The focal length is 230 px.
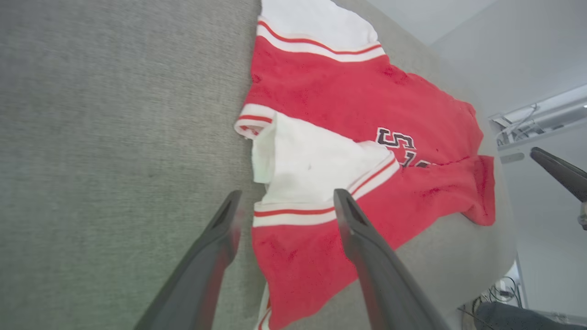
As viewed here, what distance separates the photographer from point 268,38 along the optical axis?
0.184 m

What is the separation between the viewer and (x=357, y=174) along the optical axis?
0.172 m

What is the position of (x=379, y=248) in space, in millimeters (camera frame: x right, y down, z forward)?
(27, 29, 70)

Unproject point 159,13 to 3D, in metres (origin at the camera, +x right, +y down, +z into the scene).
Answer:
(-0.093, -0.100, 0.152)

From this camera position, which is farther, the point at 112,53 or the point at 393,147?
the point at 393,147

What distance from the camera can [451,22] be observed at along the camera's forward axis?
2.103ft

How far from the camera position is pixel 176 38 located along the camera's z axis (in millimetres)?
154

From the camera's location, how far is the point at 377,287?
6.2 cm

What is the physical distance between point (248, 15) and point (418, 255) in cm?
31.8

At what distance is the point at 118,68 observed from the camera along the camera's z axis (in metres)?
0.132

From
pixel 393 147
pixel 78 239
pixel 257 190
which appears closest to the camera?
pixel 78 239

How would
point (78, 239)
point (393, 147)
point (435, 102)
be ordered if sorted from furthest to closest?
point (435, 102) > point (393, 147) > point (78, 239)

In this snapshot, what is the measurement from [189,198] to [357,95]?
187mm

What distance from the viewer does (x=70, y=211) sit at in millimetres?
109

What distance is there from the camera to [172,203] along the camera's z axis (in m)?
0.133

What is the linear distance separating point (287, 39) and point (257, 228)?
0.159 meters

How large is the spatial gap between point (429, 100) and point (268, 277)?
0.321 meters

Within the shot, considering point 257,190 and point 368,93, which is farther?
point 368,93

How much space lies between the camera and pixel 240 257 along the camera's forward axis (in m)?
0.151

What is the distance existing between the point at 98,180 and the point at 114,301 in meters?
0.065

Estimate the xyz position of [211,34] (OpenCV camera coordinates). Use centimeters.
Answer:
(-6.2, -9.4, 16.8)

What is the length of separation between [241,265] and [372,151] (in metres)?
0.133

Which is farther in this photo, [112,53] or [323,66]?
[323,66]
